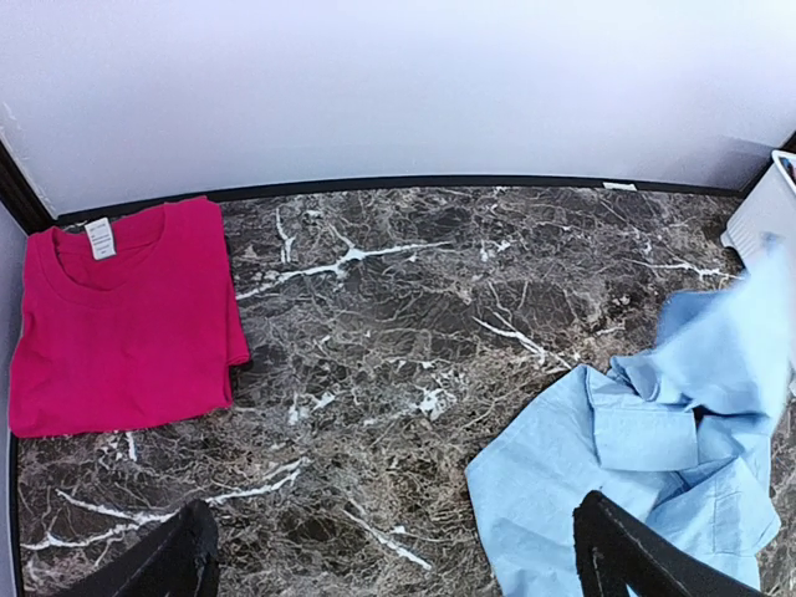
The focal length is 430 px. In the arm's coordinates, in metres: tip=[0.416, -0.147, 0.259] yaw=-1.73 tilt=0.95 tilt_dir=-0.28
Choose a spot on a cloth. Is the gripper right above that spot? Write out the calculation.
Cloth: pixel (131, 341)
Going straight down, the gripper lands at: (346, 523)
Offset right in the picture ≈ -0.191 m
Offset up in the picture ≈ 0.130 m
Picture right, in the arm's axes = (cos(yaw), sin(yaw)) = (cos(-1.73), sin(-1.73)) = (-0.159, -0.987)
Picture up, in the arm's axes = (-sin(yaw), cos(yaw)) = (0.987, -0.159)
Move = offset right * picture right + offset up * picture up = -0.191 * (-0.159, -0.987) + 0.130 * (0.987, -0.159) = (0.159, 0.168) m
New position = tip + move = (0.416, -0.147) + (0.159, 0.168) = (0.575, 0.021) m
Length of the move = sqrt(0.159^2 + 0.168^2) = 0.231 m
Lined up (within 0.02 m)? 0.231 >= 0.02, so no
